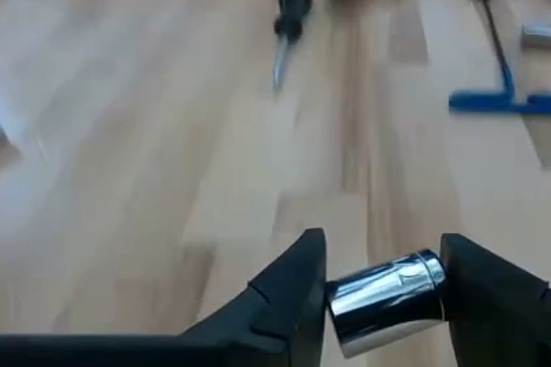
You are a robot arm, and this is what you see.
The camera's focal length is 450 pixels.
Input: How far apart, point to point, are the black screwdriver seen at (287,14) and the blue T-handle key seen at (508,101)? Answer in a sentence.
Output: It comes to 7.1 inches.
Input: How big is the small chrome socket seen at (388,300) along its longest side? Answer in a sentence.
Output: It comes to about 0.9 inches.
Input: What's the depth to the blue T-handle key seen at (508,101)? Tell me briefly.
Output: Approximately 10.7 inches.
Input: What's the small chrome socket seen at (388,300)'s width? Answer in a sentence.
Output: That'd be about 0.6 inches.
